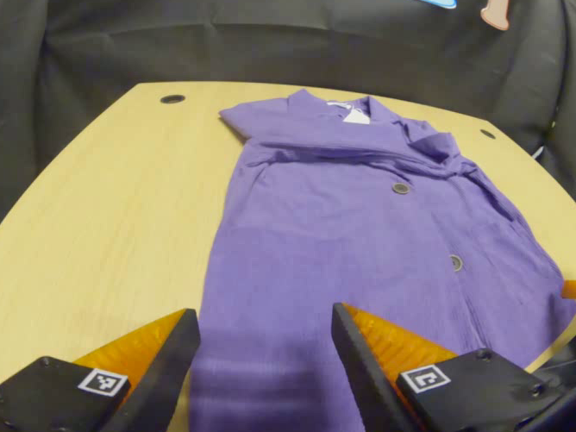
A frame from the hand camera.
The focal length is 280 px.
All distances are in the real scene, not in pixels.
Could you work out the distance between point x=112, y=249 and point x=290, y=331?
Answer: 19.1 centimetres
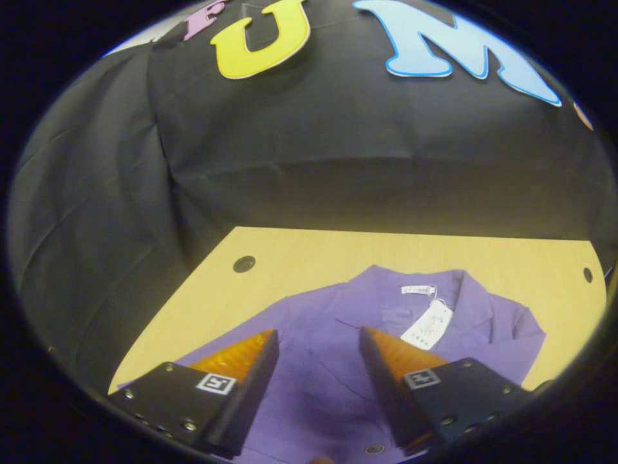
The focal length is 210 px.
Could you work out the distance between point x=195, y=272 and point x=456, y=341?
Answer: 54.4 centimetres
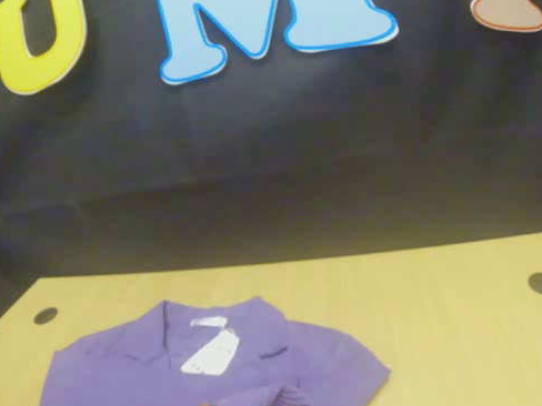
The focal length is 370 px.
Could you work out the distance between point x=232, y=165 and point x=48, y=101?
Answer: 38.6 centimetres
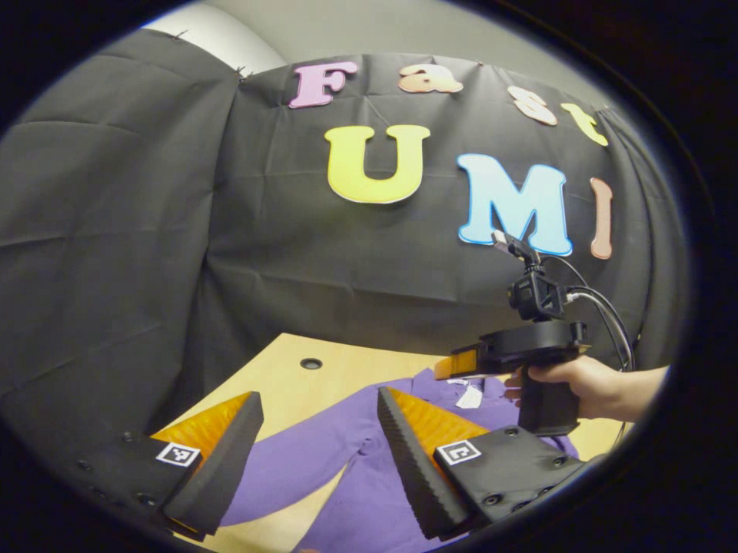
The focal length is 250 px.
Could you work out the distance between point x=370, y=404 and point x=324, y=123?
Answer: 101.8 centimetres
